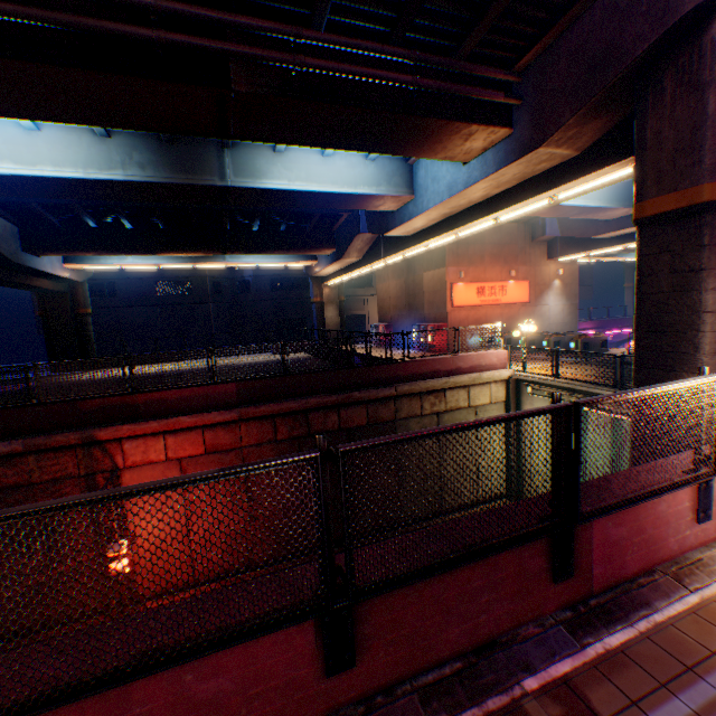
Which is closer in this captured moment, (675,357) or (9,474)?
(675,357)

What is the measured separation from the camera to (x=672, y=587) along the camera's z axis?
3.87m

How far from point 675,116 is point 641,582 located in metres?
8.03

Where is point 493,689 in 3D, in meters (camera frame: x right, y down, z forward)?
(1.13, 2.76, 2.97)

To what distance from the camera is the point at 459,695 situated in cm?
294

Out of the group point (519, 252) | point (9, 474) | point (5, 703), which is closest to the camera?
point (5, 703)

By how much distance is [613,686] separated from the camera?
2.95m

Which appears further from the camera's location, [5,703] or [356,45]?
[356,45]

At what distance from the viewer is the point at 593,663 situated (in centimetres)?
314

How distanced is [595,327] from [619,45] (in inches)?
1349

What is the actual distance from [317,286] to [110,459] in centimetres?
2617

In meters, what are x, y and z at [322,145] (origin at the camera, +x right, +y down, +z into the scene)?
(-0.97, -5.82, 9.83)

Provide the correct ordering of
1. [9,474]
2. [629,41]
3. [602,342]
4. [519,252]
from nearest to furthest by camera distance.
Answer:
1. [629,41]
2. [9,474]
3. [602,342]
4. [519,252]

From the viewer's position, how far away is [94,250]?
20453 mm

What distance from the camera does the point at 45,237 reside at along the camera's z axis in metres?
19.6

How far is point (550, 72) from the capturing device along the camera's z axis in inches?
331

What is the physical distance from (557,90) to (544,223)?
19.7m

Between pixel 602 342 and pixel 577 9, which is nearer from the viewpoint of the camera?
pixel 577 9

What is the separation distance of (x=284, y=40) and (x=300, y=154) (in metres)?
5.60

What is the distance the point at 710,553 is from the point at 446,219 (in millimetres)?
13595

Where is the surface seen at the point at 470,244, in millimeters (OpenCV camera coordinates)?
(7788, -7865, 24797)

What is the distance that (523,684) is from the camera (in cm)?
301

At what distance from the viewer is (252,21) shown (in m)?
6.94
